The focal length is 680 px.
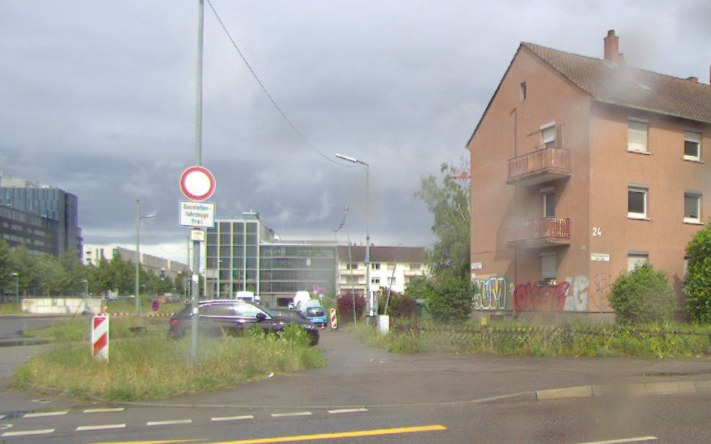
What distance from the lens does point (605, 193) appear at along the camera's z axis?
27.8m

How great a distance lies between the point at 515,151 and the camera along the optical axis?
32.1 meters

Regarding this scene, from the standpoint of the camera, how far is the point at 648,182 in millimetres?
28692

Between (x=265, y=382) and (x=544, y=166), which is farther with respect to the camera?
(x=544, y=166)

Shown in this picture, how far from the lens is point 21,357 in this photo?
15.3 m

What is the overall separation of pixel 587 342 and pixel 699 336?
2.82 metres

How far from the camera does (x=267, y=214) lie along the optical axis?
1290 centimetres

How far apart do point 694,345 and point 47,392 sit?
1386 cm

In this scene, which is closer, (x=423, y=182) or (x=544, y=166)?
(x=544, y=166)

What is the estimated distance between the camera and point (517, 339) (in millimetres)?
17995

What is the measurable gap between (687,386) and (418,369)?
467 centimetres

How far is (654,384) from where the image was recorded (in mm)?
10230

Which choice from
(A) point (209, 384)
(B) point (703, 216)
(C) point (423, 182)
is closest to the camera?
(A) point (209, 384)

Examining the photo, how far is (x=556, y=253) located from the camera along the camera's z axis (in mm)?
28793

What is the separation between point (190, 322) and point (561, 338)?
1121cm

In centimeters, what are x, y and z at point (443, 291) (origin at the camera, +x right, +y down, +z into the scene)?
(365, 274, 2792)

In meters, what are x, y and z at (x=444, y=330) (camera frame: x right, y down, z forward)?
(2.54, 2.96, 19.15)

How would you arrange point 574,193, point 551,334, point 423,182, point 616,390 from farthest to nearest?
1. point 423,182
2. point 574,193
3. point 551,334
4. point 616,390

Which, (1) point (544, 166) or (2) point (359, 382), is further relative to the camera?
(1) point (544, 166)

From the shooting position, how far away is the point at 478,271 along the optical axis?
34701 millimetres

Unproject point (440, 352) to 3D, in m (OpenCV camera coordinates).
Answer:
(2.38, 3.50, 18.82)

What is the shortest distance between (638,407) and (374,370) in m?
5.18

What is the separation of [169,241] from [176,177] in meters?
1.09
